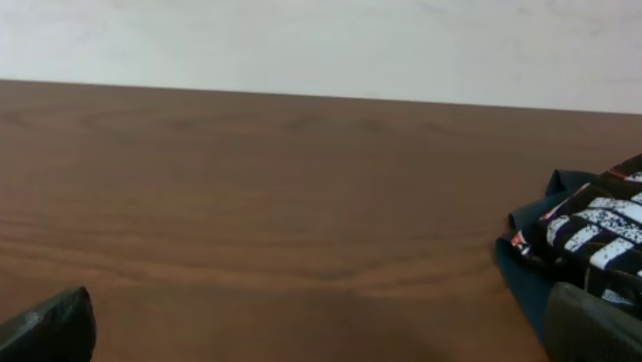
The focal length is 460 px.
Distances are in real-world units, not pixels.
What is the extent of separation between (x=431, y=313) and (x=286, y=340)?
103 mm

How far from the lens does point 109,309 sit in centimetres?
30.7

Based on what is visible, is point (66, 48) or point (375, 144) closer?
point (375, 144)

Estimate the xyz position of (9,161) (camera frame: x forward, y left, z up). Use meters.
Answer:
(0.446, 0.310, 0.020)

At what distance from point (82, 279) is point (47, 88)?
15.18 inches

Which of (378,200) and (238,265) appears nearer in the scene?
(238,265)

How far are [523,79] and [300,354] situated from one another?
0.501 meters

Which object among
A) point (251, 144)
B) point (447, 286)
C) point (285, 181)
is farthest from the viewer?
point (251, 144)

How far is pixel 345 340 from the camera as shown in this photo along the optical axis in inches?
11.81

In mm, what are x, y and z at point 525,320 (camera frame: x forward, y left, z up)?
(323, -142, -97)

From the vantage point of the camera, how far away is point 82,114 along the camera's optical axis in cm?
54.0

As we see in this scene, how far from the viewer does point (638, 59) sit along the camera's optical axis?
603mm

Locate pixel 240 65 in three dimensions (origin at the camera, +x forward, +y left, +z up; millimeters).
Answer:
(601, 108, 154)

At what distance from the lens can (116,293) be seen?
12.56 inches

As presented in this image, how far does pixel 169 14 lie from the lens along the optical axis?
22.18 inches

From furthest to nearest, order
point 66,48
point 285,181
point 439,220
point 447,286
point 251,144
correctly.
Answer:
point 66,48 → point 251,144 → point 285,181 → point 439,220 → point 447,286

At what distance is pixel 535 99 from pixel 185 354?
0.563m

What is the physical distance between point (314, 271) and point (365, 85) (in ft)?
1.118

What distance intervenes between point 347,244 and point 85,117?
362 millimetres

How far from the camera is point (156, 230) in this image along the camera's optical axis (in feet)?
1.235

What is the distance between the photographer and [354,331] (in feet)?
1.006

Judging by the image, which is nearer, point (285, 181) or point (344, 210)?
point (344, 210)

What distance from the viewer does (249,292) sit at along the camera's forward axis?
1.077ft
